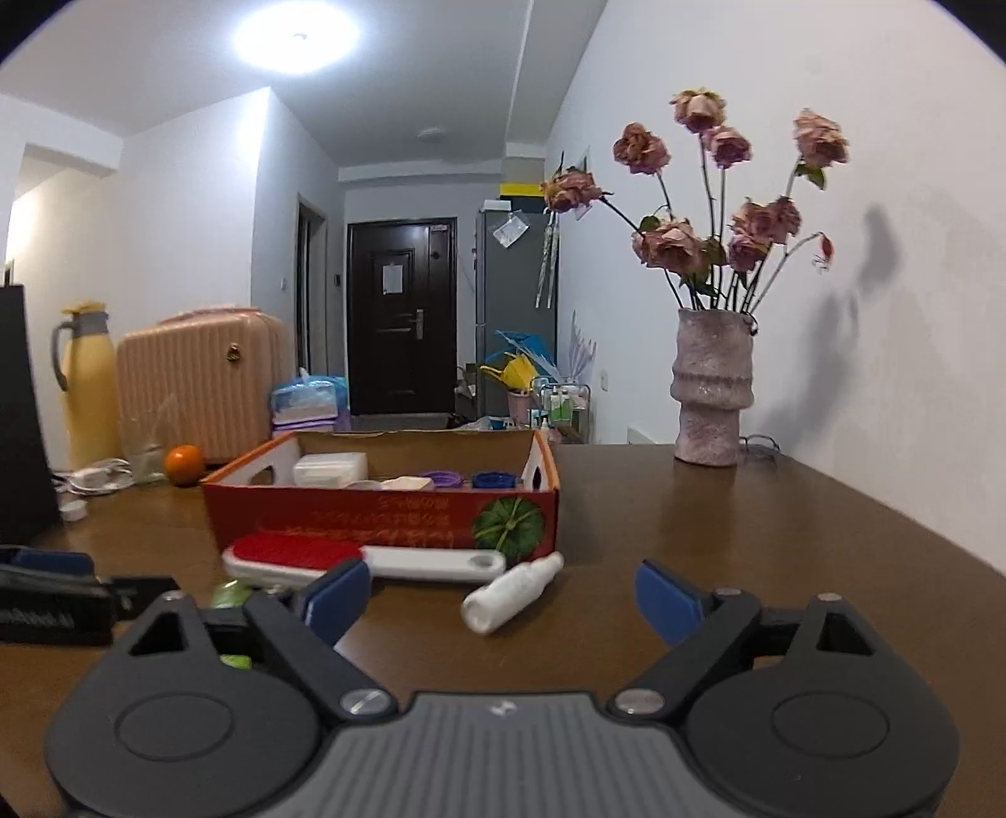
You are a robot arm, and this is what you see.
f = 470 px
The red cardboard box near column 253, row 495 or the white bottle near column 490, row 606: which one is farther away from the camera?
My answer is the red cardboard box.
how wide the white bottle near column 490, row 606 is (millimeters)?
Looks like 27 millimetres.
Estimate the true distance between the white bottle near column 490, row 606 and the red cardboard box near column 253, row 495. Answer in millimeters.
It's about 232 millimetres.
